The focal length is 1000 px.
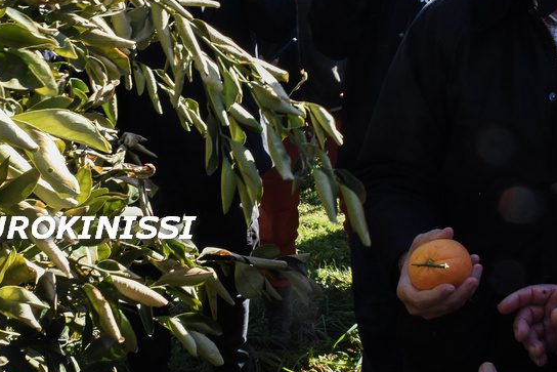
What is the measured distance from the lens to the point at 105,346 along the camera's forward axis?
1.65 metres

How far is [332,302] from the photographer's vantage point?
5.35 metres

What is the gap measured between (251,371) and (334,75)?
51.6 inches

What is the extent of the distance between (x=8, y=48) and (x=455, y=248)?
1072mm

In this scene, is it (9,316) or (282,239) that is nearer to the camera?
(9,316)

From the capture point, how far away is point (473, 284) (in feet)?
6.72

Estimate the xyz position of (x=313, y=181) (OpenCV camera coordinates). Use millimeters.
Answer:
(62, -7, 1756)

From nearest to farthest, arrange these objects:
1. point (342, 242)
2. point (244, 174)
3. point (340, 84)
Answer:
point (244, 174) < point (340, 84) < point (342, 242)

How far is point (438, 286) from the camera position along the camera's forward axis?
205 centimetres

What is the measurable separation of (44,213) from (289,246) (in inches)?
127

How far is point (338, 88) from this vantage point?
440cm

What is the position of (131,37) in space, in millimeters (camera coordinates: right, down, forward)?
(-242, -245, 1662)

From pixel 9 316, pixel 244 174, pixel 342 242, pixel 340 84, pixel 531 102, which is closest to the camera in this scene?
pixel 9 316

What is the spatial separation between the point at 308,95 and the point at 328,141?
844 millimetres

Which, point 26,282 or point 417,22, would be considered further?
point 417,22

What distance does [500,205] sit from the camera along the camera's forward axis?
2.32m

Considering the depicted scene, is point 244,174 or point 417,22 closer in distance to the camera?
point 244,174

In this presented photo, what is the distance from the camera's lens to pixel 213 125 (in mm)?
1730

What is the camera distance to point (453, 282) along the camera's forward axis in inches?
81.5

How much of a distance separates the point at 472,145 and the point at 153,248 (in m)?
0.89

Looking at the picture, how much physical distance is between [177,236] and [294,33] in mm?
2437

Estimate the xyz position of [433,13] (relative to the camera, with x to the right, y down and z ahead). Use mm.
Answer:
(377, -418, 2412)

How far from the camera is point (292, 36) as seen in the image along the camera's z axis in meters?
3.82
